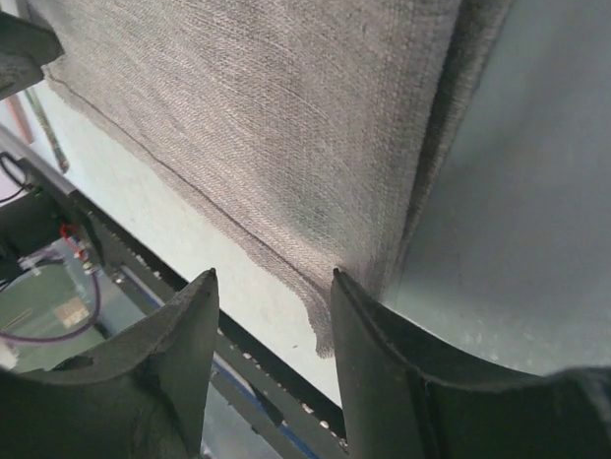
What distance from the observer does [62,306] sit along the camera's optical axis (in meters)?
0.84

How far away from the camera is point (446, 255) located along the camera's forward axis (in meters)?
0.11

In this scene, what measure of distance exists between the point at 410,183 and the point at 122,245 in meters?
0.33

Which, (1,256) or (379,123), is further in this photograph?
(1,256)

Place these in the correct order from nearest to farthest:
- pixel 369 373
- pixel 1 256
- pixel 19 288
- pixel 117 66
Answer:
pixel 369 373
pixel 117 66
pixel 1 256
pixel 19 288

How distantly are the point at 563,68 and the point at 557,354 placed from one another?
0.224 feet

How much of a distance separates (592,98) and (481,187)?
0.03 metres

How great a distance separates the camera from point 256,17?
114 millimetres

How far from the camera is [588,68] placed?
0.232 ft

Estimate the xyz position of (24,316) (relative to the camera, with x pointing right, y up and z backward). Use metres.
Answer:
(-0.558, -0.173, -0.801)

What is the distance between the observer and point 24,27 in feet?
0.71

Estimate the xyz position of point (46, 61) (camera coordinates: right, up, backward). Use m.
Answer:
(-0.147, 0.095, -0.230)

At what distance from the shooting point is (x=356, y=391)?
0.344ft

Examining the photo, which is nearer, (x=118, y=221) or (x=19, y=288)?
(x=118, y=221)

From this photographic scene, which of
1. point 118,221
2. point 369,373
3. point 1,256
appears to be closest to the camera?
point 369,373

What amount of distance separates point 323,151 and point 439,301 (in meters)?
0.06

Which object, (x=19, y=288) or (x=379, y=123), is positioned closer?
(x=379, y=123)

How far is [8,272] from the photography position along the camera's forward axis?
44.0cm

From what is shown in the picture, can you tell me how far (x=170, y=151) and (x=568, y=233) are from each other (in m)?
0.17

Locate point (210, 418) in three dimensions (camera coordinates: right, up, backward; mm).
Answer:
(-113, -223, -493)

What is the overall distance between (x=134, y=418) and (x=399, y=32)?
0.08 m

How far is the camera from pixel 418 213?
4.39 inches

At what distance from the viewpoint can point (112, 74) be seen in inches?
7.88
